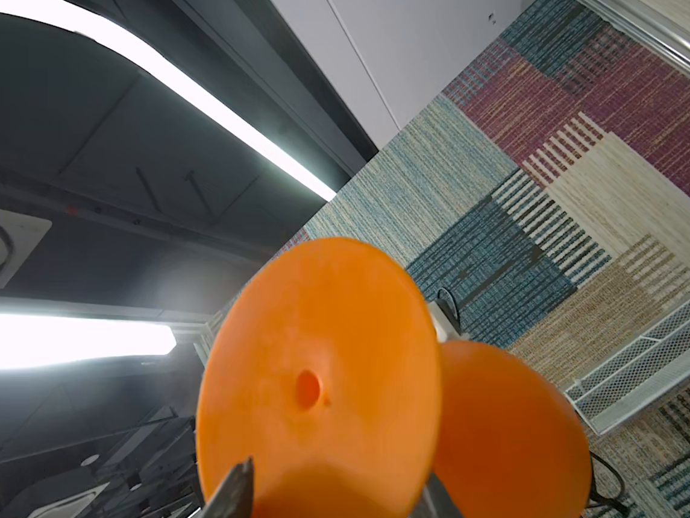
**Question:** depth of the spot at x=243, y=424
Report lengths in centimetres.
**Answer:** The camera is 10.1 cm from the spot at x=243, y=424.

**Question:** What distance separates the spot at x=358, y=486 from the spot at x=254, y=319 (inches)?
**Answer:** roughly 1.8 in

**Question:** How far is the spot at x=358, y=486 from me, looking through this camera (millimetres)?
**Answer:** The spot at x=358, y=486 sits about 83 mm away.

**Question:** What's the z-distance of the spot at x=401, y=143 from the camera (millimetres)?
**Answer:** The depth is 848 mm.

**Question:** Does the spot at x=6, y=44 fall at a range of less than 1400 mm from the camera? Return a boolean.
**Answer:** false

